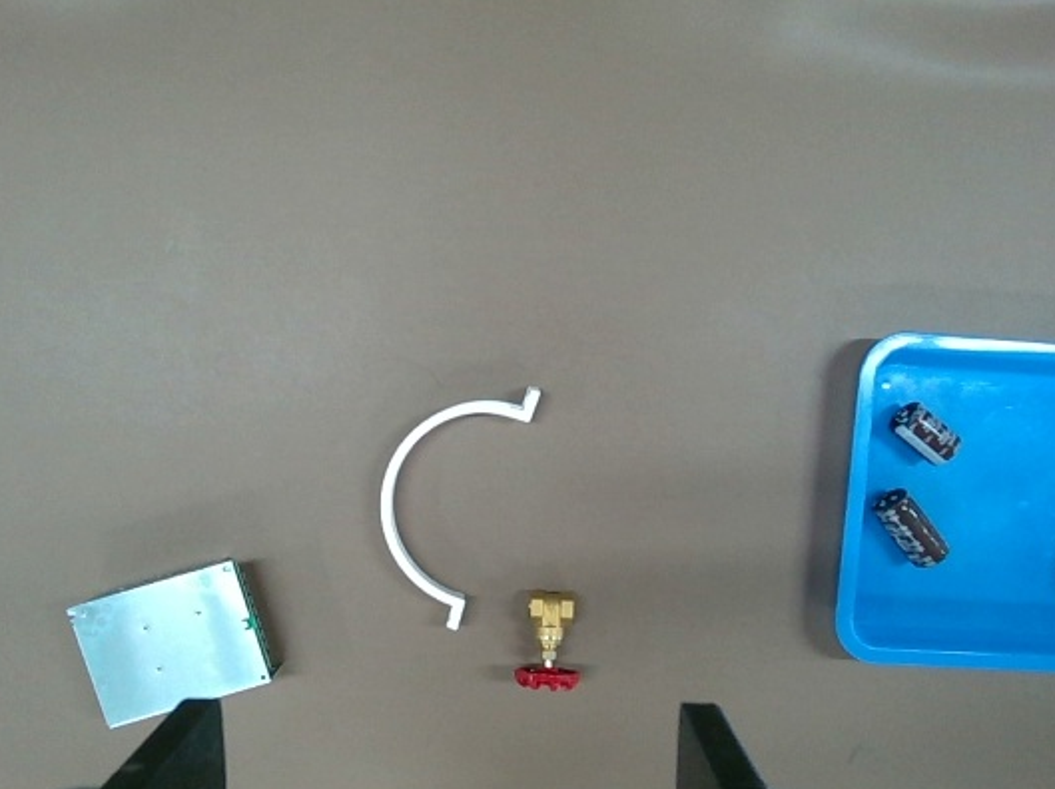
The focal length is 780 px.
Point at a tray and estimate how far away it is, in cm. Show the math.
Pixel: (1026, 403)
Endpoints: (982, 665), (998, 341)
Span in the image = √((998 − 982)² + (665 − 341)²) = 324 px
Real span ≈ 25.7 cm
Depth = focal length × real span / span in the image = 780 × 25.7 / 324 = 61.9 cm
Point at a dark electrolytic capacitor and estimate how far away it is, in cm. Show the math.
Pixel: (912, 528)
Endpoints: (884, 494), (936, 562)
Span in the image = √((936 − 884)² + (562 − 494)²) = 86 px
Real span ≈ 6.7 cm
Depth = focal length × real span / span in the image = 780 × 6.7 / 86 = 60.8 cm
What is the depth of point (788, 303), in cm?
61.8
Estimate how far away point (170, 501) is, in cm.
60.8
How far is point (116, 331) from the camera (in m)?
0.60
